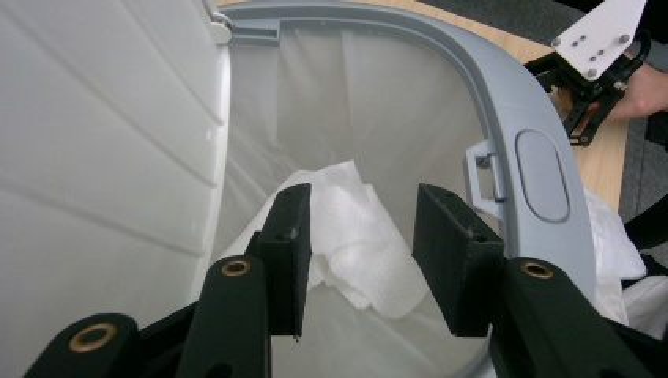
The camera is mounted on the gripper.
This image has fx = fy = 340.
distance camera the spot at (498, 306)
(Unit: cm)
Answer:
Maybe 7.4 cm.
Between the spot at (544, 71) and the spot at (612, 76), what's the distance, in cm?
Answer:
roughly 6.4 cm
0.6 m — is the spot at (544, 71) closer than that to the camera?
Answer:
yes
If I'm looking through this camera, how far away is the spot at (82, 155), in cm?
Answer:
Its depth is about 8.9 cm.
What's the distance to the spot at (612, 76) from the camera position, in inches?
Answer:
Looks like 13.1 in.
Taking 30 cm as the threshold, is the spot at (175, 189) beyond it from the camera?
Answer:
no
